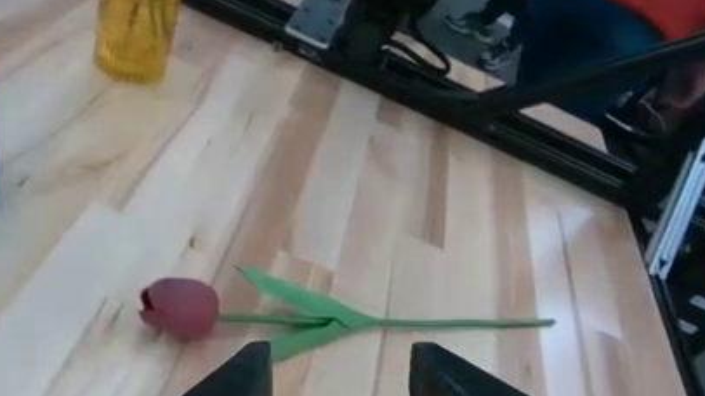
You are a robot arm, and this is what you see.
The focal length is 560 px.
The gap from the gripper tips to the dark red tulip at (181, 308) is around 0.222 meters.
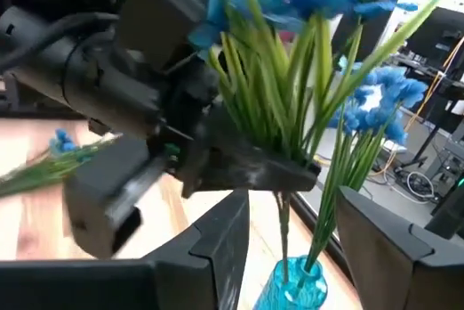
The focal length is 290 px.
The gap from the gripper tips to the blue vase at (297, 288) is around 0.224 meters.
